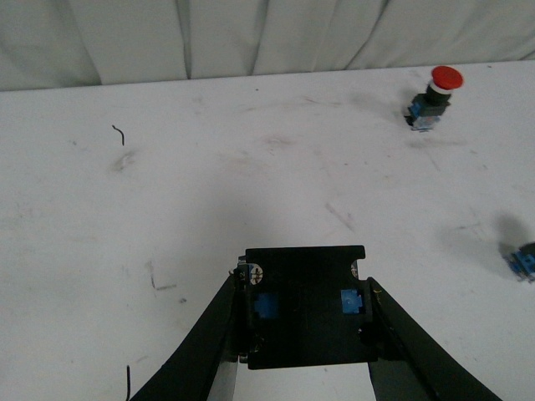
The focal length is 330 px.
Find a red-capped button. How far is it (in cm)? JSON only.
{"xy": [446, 77], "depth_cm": 38.3}
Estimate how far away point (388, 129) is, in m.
0.43
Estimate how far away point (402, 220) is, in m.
0.36
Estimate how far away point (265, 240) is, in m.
0.33
